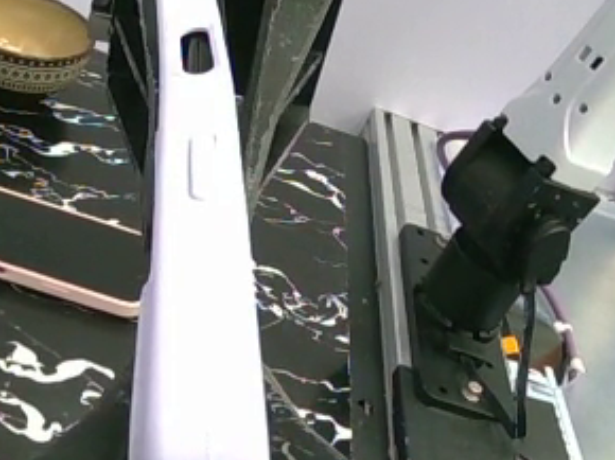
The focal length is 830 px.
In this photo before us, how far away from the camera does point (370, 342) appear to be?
1.963ft

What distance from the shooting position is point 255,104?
22.6 cm

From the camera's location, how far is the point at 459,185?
564mm

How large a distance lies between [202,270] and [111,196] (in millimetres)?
521

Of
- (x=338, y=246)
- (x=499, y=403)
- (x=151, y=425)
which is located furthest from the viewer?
(x=338, y=246)

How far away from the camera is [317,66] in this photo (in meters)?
0.267

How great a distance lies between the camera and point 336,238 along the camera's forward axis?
2.179ft

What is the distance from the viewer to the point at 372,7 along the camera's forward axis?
0.829 meters

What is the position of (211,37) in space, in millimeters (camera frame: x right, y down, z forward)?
(-17, -34, 147)

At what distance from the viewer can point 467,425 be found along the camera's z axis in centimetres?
54.1

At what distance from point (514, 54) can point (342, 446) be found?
0.512m

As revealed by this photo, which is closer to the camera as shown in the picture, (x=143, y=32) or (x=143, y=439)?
(x=143, y=439)

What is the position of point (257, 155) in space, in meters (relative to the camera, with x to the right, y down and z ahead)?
(-0.014, -0.020, 0.226)

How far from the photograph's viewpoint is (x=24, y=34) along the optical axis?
0.643m

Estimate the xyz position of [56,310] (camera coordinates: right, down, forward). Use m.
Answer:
(-0.152, 0.049, 0.485)

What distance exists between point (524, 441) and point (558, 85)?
227mm

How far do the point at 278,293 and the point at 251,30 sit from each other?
0.338 metres

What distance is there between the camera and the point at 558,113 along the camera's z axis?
517 millimetres

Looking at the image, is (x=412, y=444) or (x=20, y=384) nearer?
(x=20, y=384)

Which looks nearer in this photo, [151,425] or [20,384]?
[151,425]

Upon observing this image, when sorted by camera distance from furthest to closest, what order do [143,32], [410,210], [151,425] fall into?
[410,210] → [143,32] → [151,425]

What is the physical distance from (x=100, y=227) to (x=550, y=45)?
521 millimetres

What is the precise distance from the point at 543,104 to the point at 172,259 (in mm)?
468
